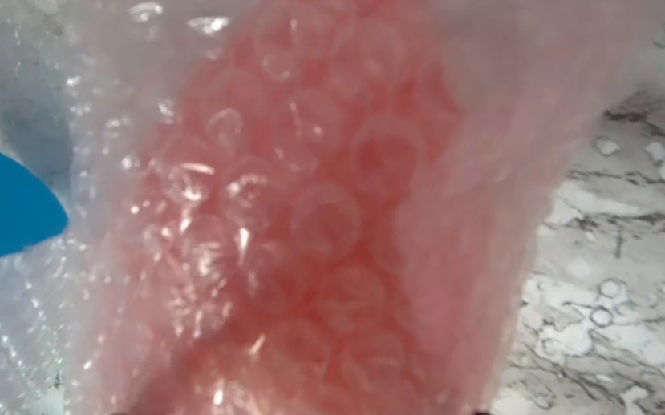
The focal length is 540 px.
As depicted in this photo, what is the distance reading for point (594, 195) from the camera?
134mm

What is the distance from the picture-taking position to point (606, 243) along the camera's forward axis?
0.138 m

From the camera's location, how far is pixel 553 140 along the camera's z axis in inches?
5.13

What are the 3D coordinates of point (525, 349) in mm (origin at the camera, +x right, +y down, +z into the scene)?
(52, 35, 155)

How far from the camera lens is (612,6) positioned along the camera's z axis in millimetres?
117

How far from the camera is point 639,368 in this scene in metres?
0.149

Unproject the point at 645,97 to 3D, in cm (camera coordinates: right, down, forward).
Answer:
(7.0, -2.4, 12.3)

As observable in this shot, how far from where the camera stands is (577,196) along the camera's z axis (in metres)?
0.135

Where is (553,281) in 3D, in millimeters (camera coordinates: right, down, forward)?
(56, 17, 145)

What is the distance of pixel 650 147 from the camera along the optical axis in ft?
0.416

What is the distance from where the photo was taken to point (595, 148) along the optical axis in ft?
0.426

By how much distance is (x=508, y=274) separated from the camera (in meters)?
0.145
